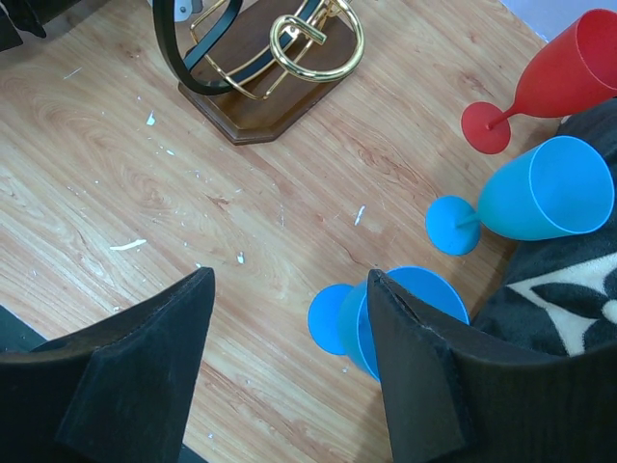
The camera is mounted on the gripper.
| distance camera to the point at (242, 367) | 14.7 inches |
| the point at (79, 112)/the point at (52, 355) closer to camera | The point at (52, 355) |
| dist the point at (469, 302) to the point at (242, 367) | 10.7 inches |
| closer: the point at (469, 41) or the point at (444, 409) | The point at (444, 409) |
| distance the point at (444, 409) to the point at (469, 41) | 22.7 inches |
